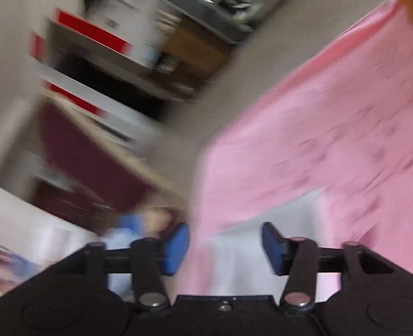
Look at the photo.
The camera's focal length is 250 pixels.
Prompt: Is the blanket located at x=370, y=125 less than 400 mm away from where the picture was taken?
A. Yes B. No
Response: A

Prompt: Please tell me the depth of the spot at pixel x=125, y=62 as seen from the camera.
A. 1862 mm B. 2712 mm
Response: B

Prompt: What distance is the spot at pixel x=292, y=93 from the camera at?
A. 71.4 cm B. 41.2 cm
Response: B

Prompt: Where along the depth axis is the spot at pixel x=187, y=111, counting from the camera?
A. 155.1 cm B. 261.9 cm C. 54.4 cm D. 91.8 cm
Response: B

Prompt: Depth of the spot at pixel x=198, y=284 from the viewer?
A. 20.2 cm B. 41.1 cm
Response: B

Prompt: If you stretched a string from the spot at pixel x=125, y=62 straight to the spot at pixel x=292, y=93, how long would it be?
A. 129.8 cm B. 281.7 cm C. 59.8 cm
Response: B

